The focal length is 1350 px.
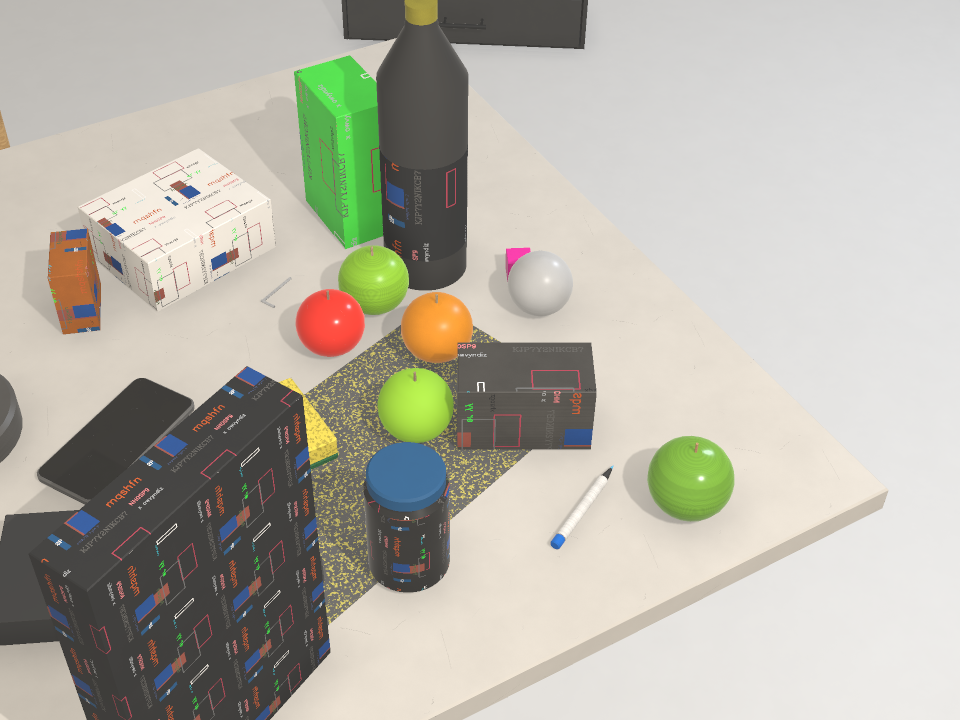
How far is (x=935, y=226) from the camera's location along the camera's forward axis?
261.5 centimetres

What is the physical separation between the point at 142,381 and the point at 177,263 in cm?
13.8

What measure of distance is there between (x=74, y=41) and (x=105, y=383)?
6.506 feet

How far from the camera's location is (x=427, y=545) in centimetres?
109.0

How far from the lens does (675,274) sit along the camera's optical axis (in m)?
2.500

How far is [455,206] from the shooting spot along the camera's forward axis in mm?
1353

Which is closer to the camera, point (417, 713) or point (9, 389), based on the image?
point (417, 713)

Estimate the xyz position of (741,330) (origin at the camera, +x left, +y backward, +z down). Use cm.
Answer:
(-46.4, -239.1, -5.2)

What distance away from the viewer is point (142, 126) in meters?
1.622

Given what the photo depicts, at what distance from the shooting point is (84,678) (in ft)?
2.833

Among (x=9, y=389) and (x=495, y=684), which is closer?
(x=495, y=684)

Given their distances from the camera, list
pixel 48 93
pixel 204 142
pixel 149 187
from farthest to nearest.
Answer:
pixel 48 93, pixel 204 142, pixel 149 187

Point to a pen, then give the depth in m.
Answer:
(580, 509), 1.189 m

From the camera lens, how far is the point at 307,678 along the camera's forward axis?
1.073 m

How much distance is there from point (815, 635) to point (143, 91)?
1840mm

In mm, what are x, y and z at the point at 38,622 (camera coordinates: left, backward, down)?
(352, -1073, 209)

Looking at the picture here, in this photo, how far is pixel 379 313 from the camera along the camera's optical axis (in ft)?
4.474

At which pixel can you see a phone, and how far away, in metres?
[115, 439], 1.243 metres

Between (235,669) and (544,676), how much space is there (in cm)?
27.2
